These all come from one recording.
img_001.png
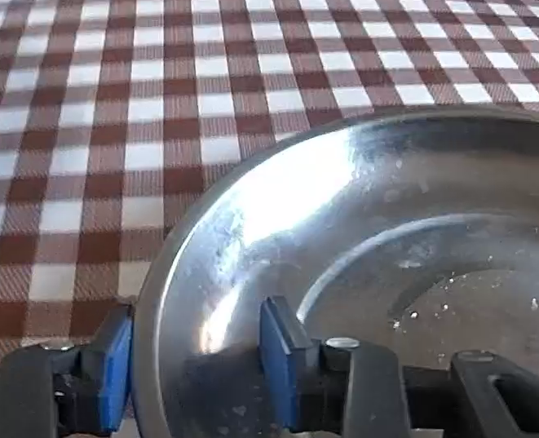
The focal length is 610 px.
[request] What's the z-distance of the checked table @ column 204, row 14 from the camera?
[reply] 31.1 centimeters
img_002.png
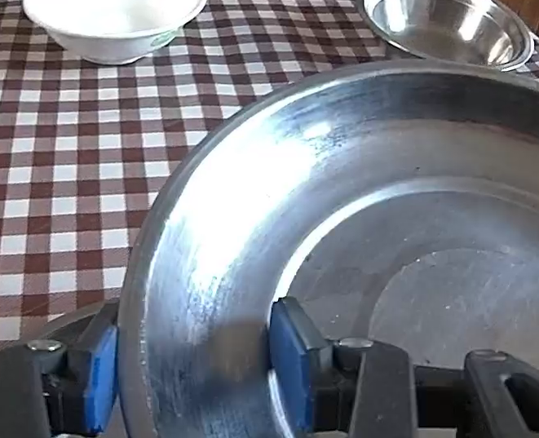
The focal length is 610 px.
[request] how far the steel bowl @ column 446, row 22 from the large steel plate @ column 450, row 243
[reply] 43.8 centimeters
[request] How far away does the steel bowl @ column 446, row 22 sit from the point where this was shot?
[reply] 56.1 centimeters
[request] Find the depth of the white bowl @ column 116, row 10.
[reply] 50.7 centimeters
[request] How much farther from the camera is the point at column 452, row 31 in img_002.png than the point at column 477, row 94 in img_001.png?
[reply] 28.7 centimeters
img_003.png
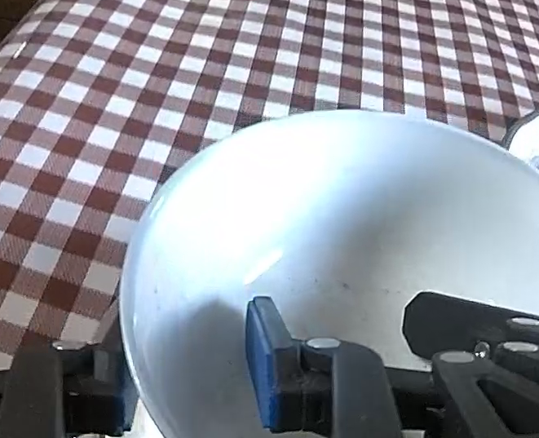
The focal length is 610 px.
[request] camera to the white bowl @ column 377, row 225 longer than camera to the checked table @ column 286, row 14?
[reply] No
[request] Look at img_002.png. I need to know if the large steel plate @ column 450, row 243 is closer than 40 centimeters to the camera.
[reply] Yes
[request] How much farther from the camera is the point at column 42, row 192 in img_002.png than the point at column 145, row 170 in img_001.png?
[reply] 13.2 centimeters
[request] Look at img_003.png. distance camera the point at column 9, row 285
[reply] 25.6 centimeters
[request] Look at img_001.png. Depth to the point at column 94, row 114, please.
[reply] 25.3 centimeters
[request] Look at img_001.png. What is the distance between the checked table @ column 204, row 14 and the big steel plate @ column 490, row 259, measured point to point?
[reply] 20.0 centimeters
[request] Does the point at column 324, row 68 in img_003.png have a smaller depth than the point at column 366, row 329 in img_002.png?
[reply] No
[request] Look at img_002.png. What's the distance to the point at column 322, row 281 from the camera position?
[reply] 17.7 centimeters
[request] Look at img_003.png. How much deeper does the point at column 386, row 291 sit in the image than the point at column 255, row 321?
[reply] 4.6 centimeters
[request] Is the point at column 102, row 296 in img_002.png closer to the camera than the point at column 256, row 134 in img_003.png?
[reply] No
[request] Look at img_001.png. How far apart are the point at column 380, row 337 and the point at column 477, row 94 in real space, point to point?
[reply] 15.0 centimeters
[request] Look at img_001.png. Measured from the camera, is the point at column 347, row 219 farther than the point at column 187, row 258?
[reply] Yes
